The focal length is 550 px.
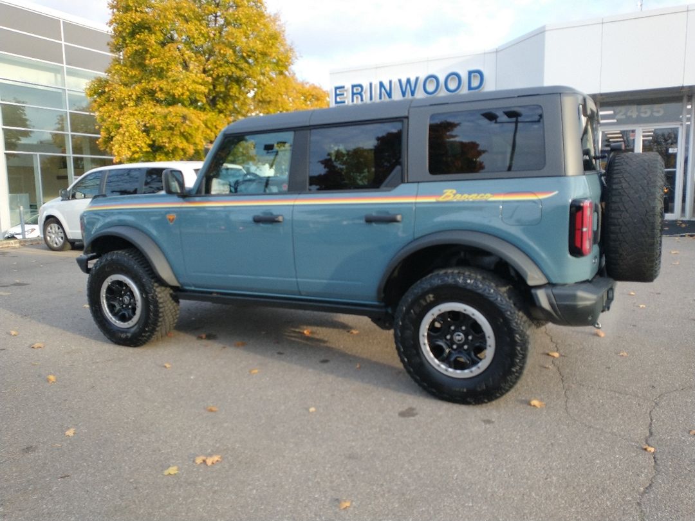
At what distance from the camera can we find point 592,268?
11.8 ft

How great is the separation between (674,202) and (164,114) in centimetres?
1386

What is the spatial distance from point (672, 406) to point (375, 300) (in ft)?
6.90

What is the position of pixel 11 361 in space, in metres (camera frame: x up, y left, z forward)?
(-0.90, 3.00, 4.89)

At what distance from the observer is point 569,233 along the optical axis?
10.9ft

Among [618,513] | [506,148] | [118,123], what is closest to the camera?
[618,513]

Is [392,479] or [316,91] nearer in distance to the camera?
[392,479]

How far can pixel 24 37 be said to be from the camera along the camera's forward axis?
18.7 meters

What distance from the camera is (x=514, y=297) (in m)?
3.61

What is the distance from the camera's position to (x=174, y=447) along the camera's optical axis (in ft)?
10.7

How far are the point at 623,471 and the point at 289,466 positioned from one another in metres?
1.77

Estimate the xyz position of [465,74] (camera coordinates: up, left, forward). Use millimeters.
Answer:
(5562, -3538, 16438)

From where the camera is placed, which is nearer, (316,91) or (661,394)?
(661,394)

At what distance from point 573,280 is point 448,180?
3.38ft

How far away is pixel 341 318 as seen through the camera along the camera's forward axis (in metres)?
6.11

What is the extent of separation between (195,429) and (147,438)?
0.29 meters

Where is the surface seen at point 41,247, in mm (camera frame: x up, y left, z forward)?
(350, 8126, 14570)

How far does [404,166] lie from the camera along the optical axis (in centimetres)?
388

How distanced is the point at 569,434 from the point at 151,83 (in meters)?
13.4

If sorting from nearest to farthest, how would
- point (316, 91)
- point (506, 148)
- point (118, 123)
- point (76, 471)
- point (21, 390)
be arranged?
point (76, 471) < point (506, 148) < point (21, 390) < point (118, 123) < point (316, 91)

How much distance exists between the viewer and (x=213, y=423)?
356 centimetres

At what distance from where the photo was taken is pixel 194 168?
395 inches

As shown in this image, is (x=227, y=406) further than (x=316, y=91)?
No
